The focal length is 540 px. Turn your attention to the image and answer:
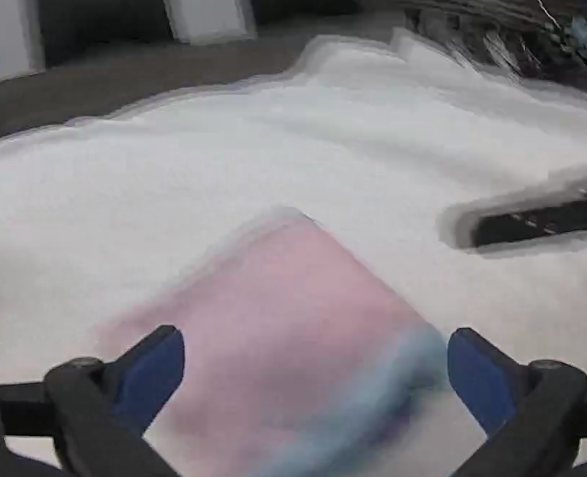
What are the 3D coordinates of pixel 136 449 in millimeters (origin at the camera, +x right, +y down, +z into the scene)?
(-23, 31, 72)

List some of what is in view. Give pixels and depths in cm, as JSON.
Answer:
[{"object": "white towel", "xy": [354, 150], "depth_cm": 52.7}]

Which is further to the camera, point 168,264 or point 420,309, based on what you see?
point 168,264

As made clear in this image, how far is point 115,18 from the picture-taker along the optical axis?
1.54m

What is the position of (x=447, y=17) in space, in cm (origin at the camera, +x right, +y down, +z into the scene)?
(25.4, -36.5, 81.3)

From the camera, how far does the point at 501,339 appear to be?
0.940ft

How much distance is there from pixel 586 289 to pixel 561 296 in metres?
0.02

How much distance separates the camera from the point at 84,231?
1.295 feet

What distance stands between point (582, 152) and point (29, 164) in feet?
1.93

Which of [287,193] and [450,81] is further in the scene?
[450,81]

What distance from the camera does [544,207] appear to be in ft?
0.57

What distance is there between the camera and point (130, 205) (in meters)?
0.43

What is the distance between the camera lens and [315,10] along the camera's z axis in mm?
1721

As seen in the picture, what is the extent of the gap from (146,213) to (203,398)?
0.21 meters

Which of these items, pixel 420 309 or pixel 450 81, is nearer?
pixel 420 309

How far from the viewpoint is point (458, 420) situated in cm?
23.7

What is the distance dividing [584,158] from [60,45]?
149.5 centimetres

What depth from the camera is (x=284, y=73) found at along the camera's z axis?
2.667 ft
